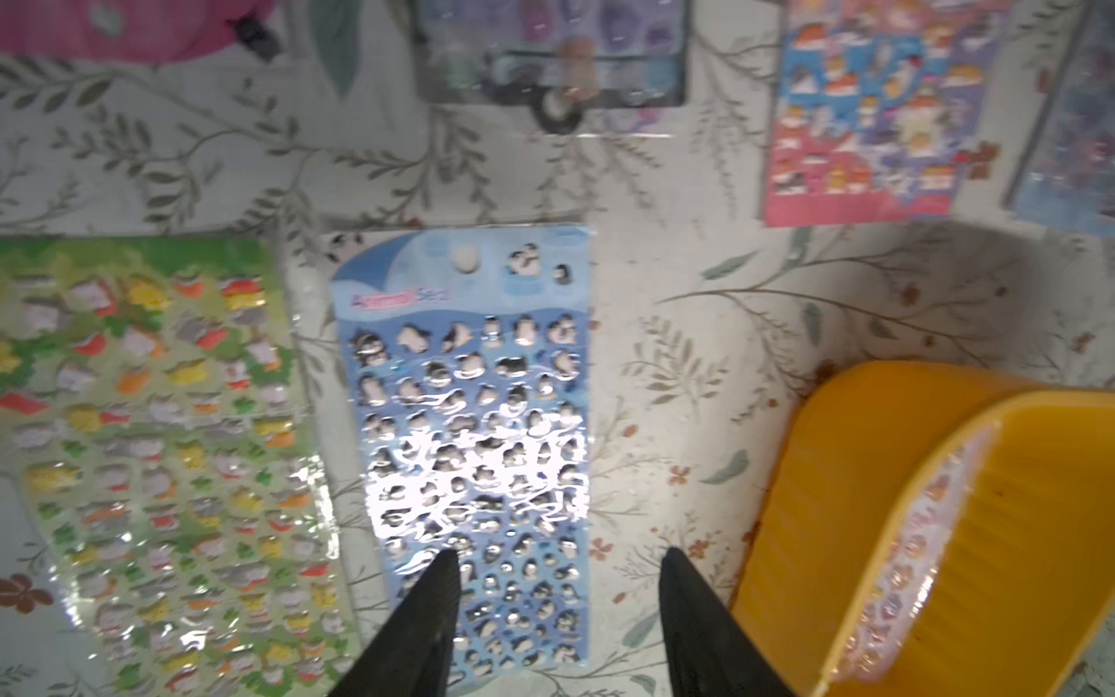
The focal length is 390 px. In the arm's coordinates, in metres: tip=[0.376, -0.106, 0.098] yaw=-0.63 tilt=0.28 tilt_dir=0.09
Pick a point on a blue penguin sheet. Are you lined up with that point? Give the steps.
Blue penguin sheet: pixel (476, 392)
Where the gripper would land: (519, 417)
Offset right in the picture ≈ -0.017 m
Offset up in the picture ≈ 0.013 m
Picture right, in the arm's axes = (cos(yaw), sin(yaw)) = (cos(-0.63), sin(-0.63)) = (0.808, -0.589)
Picture up, in the arm's axes = (-sin(yaw), cos(yaw)) = (0.589, 0.808)
Move = offset right * picture right + offset up * picture up = -0.017 * (0.808, -0.589) + 0.013 * (0.589, 0.808) = (-0.006, 0.021) m
Goal = tip + move = (0.376, -0.106) + (-0.006, 0.021) = (0.370, -0.085) m
Distance to move = sqrt((-0.006)^2 + 0.021^2) = 0.022 m
Lined up (within 0.02 m)? 0.022 >= 0.02, so no
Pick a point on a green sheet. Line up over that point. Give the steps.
Green sheet: pixel (150, 452)
Where the gripper would land: (519, 417)
Offset right in the picture ≈ -0.137 m
Offset up in the picture ≈ 0.001 m
Picture right, in the arm's axes = (cos(yaw), sin(yaw)) = (cos(-0.63), sin(-0.63)) = (0.808, -0.589)
Picture up, in the arm's axes = (-sin(yaw), cos(yaw)) = (0.589, 0.808)
Move = offset right * picture right + offset up * picture up = -0.137 * (0.808, -0.589) + 0.001 * (0.589, 0.808) = (-0.110, 0.082) m
Goal = tip + move = (0.376, -0.106) + (-0.110, 0.082) = (0.266, -0.024) m
Distance to move = sqrt((-0.110)^2 + 0.082^2) = 0.137 m
Lined up before moving (within 0.02 m)? 0.137 >= 0.02, so no
